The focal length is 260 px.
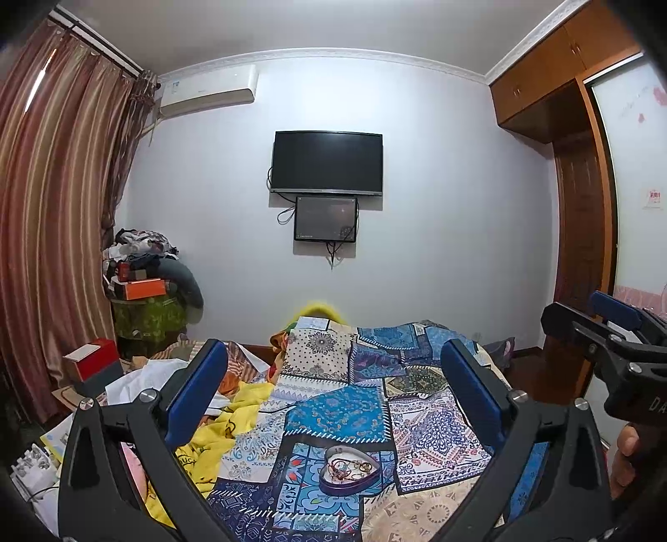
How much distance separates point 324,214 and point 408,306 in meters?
0.868

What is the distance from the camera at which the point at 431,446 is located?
349 mm

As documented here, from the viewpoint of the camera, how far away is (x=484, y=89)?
157.8 centimetres

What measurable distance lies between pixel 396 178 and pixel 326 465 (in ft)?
5.565

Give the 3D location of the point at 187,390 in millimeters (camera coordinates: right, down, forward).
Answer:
(-57, 47, 79)

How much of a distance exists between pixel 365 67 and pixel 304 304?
190.5 cm

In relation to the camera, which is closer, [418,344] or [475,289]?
[418,344]

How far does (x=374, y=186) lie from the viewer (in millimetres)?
1606

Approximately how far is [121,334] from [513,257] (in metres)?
3.021

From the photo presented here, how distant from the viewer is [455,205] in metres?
1.690

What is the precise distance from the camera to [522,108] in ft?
4.078

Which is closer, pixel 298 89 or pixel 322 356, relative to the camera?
pixel 322 356

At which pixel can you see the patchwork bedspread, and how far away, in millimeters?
(342, 417), 499 millimeters

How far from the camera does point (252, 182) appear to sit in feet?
5.428

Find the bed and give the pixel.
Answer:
(421, 513)

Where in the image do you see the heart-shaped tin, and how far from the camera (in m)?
(349, 469), 0.324 m

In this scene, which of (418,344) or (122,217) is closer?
(418,344)

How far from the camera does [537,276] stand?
5.768ft

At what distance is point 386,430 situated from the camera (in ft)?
1.501

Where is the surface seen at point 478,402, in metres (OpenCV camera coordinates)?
(0.057, 0.053, 0.080)
